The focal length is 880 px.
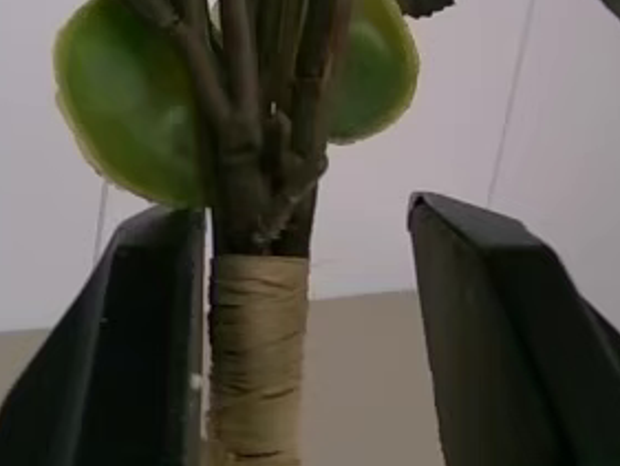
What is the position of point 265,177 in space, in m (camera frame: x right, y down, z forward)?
(-0.005, -0.007, 0.107)

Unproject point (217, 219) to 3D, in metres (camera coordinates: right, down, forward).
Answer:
(-0.011, -0.002, 0.108)

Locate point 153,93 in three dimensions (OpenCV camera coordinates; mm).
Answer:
(-19, -17, 106)

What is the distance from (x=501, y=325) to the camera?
79 millimetres

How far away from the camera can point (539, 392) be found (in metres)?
0.075

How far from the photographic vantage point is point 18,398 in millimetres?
72

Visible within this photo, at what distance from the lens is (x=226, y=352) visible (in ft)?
0.353

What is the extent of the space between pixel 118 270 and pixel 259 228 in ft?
0.082

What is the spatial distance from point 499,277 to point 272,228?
34mm

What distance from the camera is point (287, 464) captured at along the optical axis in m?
0.113

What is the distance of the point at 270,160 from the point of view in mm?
106

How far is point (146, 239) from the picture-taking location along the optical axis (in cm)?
9.2

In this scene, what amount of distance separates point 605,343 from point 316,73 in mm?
46

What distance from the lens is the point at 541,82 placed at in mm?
866

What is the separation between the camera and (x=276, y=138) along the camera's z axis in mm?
105
